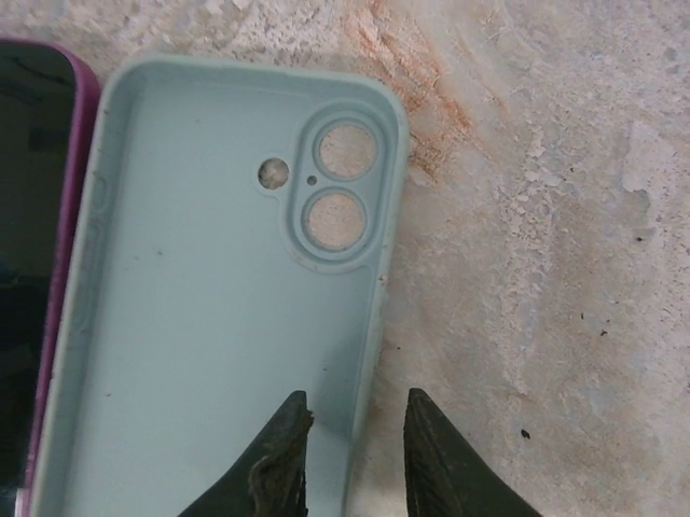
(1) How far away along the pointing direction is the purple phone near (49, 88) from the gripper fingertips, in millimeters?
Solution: It's 37 millimeters.
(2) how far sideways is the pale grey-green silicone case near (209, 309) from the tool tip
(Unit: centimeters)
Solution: 3.8 centimeters left or so.
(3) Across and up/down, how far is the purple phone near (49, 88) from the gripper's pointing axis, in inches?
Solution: The gripper should go 2.9 inches left and 2.6 inches up.
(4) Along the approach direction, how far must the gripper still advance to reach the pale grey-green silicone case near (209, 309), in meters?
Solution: Around 0.020 meters to go.
